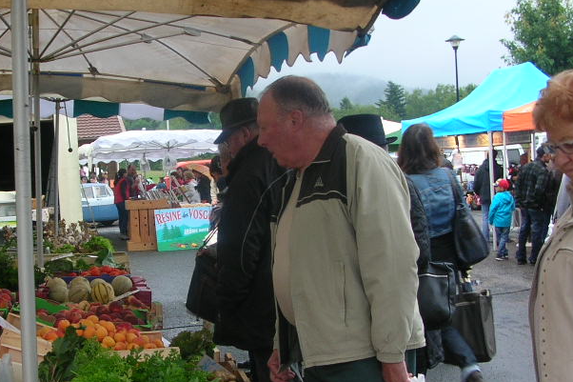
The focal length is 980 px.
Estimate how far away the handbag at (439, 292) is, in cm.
520.0
